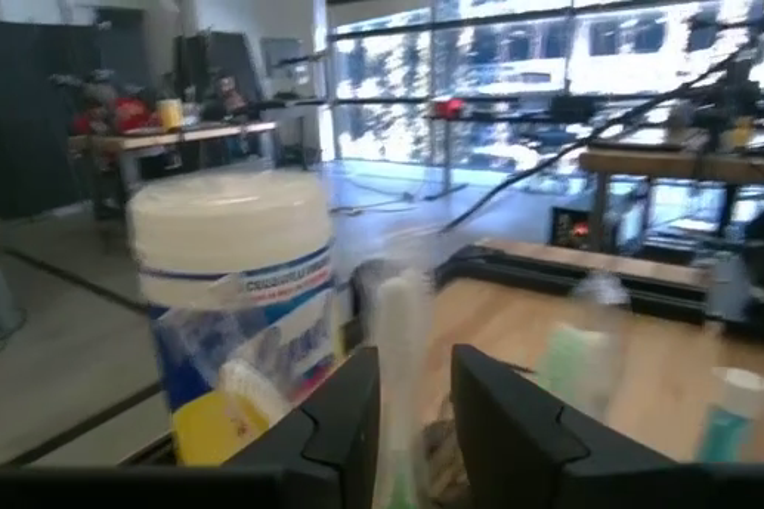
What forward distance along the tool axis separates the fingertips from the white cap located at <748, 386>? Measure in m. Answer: 0.138 meters from the fingertips.
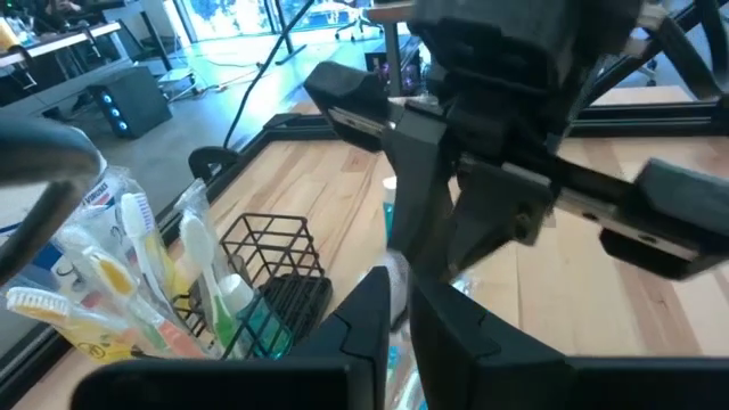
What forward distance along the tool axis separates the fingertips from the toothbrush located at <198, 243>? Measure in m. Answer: 0.088 meters from the fingertips.
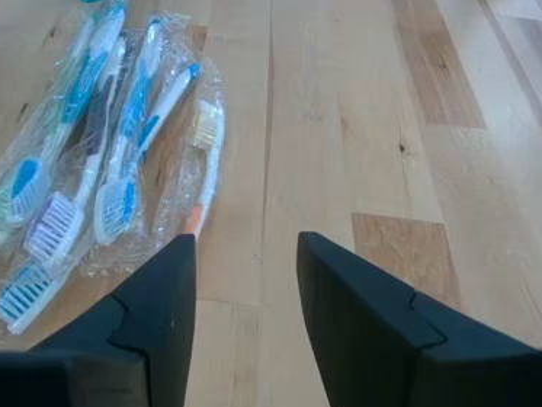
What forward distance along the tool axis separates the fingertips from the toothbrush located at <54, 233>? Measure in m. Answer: 0.064 meters from the fingertips.
